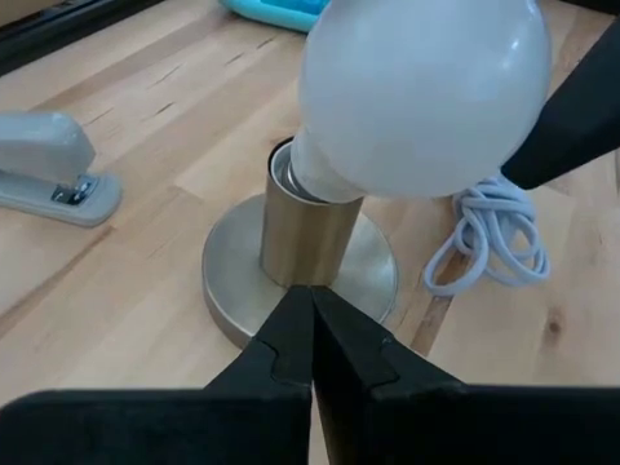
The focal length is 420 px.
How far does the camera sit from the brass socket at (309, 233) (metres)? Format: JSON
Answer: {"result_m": 0.157}
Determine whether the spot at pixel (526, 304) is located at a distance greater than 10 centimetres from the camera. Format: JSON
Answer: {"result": true}
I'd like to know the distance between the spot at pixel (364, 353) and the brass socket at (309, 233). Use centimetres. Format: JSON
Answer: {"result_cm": 9.0}
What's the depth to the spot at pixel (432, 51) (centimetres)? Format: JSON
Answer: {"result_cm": 10.2}
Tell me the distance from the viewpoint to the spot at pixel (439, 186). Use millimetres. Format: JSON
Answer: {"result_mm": 122}
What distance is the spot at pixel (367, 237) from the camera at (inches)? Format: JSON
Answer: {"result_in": 8.6}
